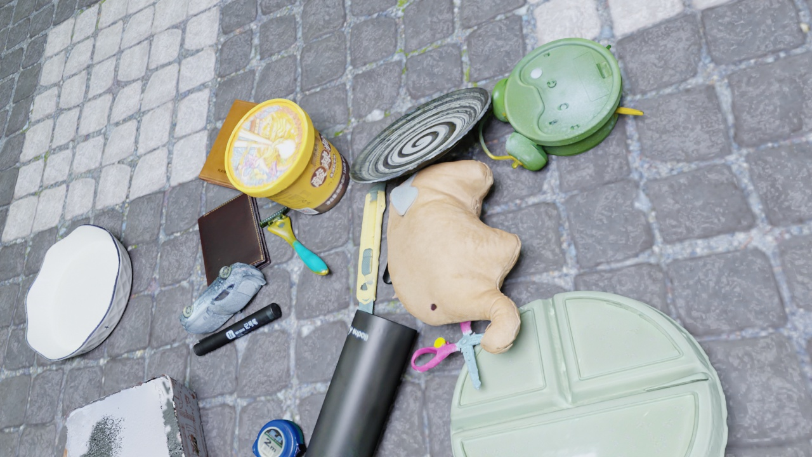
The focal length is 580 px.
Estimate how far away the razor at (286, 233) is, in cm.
72.2
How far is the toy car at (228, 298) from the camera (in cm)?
73.3
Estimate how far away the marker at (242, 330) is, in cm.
73.2
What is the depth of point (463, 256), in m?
0.538
